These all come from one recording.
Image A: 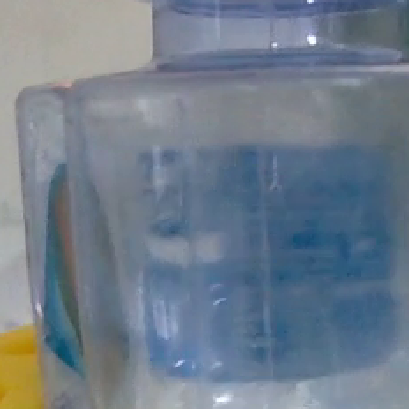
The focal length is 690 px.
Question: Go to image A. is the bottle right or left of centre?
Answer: right

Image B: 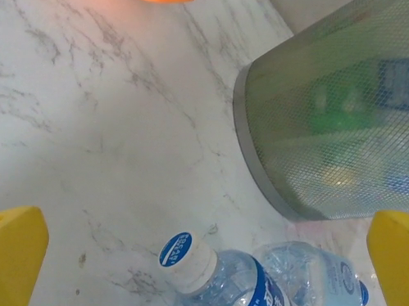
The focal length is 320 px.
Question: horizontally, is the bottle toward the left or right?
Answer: right

